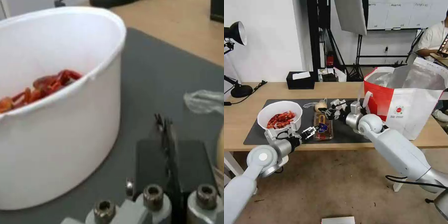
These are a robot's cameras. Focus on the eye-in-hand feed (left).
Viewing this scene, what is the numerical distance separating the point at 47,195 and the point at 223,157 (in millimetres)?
170

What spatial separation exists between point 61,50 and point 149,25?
0.266 meters

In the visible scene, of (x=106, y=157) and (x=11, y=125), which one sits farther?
(x=106, y=157)

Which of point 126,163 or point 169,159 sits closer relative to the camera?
point 169,159

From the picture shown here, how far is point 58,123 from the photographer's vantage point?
8.28 inches

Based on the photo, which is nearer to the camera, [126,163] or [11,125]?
[11,125]

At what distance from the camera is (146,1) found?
70.5 cm

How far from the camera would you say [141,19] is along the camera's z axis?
1.985 ft

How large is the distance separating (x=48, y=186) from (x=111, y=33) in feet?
0.513

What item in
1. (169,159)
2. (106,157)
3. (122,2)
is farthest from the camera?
(122,2)

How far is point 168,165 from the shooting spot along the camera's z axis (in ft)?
0.354

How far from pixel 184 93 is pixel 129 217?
287mm

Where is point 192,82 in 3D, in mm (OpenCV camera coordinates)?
(123, -34, 360)

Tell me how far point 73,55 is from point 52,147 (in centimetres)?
17.2

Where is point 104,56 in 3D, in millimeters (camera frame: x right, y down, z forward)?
(-10, -57, 341)

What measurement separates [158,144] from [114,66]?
0.134 metres

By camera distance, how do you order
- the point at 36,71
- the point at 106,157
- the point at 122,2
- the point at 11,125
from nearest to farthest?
the point at 11,125, the point at 106,157, the point at 36,71, the point at 122,2

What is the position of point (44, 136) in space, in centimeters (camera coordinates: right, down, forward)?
(-5.6, 1.6, 20.9)

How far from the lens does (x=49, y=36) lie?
1.214 ft

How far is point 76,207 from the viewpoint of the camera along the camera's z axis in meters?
0.234

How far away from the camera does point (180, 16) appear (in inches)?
22.89

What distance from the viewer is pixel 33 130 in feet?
0.661

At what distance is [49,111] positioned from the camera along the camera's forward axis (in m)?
0.199
